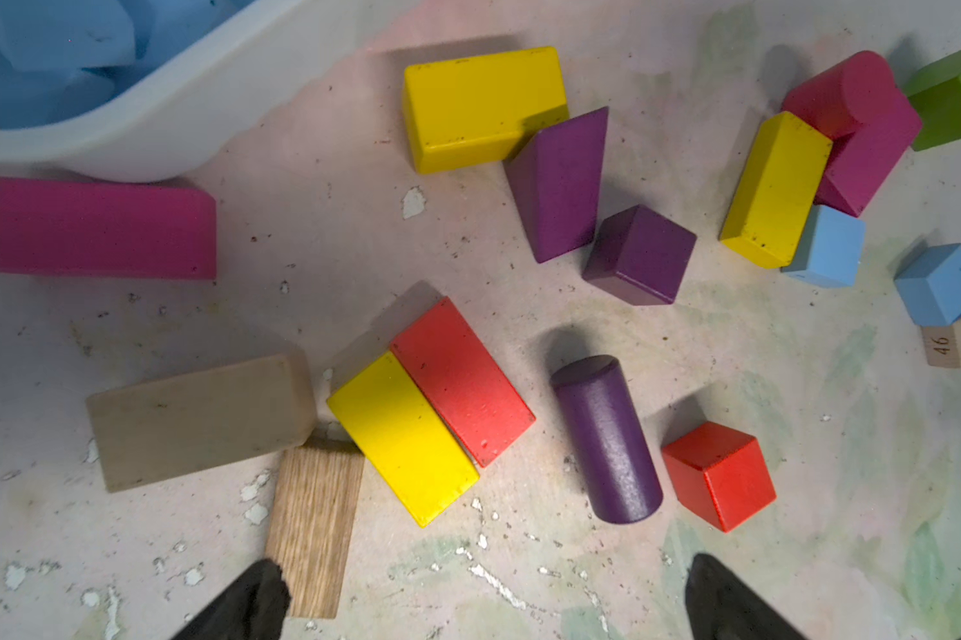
### What side-to-side motion aligns the claw with the red cube seen at (719, 474)? (in centimeters) Reply in plain English.
9.8 cm to the right, more or less.

### Distance between end-effector fingertips and the yellow rectangular brick seen at (773, 186)? (in centimeters) Reply in plain English.
I estimate 19.7 cm.

### Does the end effector have to travel left to line up with the purple wooden cylinder seen at (607, 437)? Return a boolean.
False

### The red cube seen at (719, 474): how far in front of the fingers, along the direction the hand points? (in centimeters) Reply in plain English.
7.0 cm.

### Along the direction of approach, how far does the purple wooden cylinder seen at (607, 437) lie ahead of the tips? (in centimeters) Reply in plain English.
Around 6.8 cm to go.

